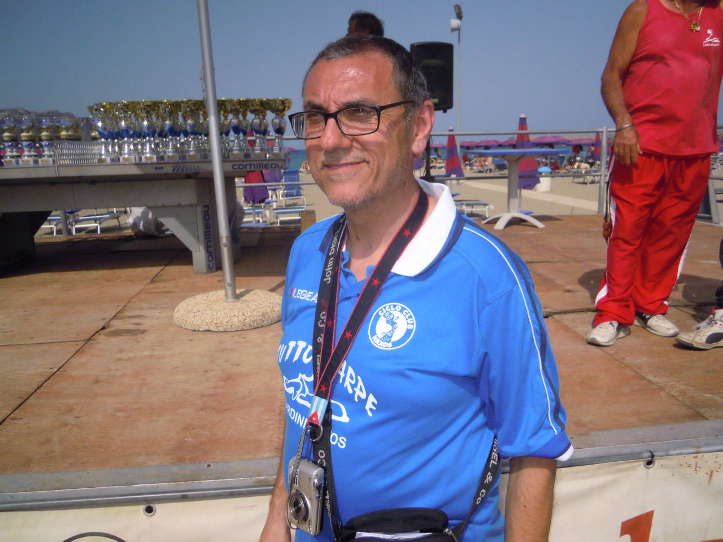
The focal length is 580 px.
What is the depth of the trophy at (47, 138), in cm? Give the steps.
Endpoints: (45, 116), (47, 165)
Real size ≈ 30.1 cm
Size in the image = √((47 - 45)² + (165 - 116)²) = 49 px
Distance = focal length · real size / size in the image = 580 · 30.1 / 49 = 356.3 cm
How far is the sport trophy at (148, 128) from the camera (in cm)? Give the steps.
Endpoints: (145, 101), (149, 162)
Real size ≈ 39.4 cm
Size in the image = √((149 - 145)² + (162 - 101)²) = 61 px
Distance = focal length · real size / size in the image = 580 · 39.4 / 61 = 374.6 cm
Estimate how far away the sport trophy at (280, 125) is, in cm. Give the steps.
Endpoints: (283, 98), (274, 152)
Real size ≈ 37.6 cm
Size in the image = √((283 - 274)² + (152 - 98)²) = 55 px
Distance = focal length · real size / size in the image = 580 · 37.6 / 55 = 396.5 cm
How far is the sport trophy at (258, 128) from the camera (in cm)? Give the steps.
Endpoints: (258, 99), (258, 158)
Real size ≈ 38.4 cm
Size in the image = 158 - 99 = 59 px
Distance = focal length · real size / size in the image = 580 · 38.4 / 59 = 377.5 cm
